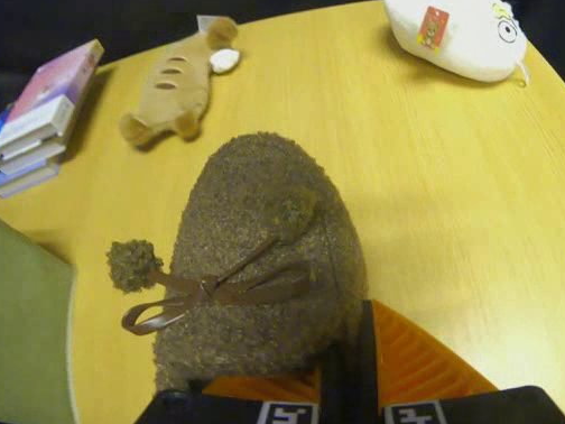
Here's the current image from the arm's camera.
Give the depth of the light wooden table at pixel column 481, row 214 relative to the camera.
30.7 cm.
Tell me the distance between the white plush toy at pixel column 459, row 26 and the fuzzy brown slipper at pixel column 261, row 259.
36.1 cm.
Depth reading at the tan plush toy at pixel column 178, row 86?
45.1 cm.
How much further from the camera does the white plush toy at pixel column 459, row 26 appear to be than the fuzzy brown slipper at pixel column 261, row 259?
18.7 cm.
